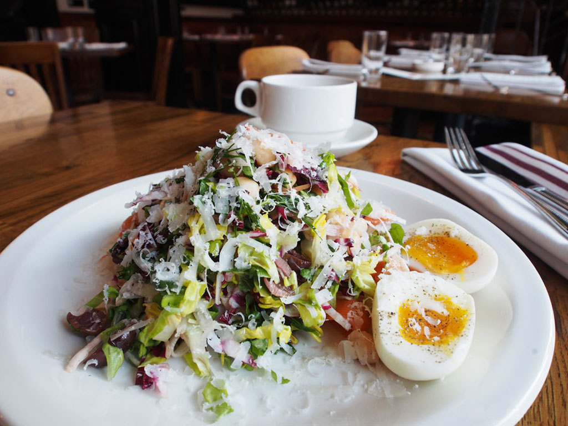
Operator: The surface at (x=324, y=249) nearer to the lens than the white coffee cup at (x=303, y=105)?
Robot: Yes.
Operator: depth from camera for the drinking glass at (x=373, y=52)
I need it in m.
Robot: Approximately 0.991 m.
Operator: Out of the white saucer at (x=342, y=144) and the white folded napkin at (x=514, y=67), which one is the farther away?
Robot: The white folded napkin.
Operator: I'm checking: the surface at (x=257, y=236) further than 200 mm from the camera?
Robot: Yes.
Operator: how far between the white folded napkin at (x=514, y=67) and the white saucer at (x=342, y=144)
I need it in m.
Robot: Approximately 0.695 m.
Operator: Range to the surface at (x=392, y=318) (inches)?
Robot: Approximately 13.9 in.
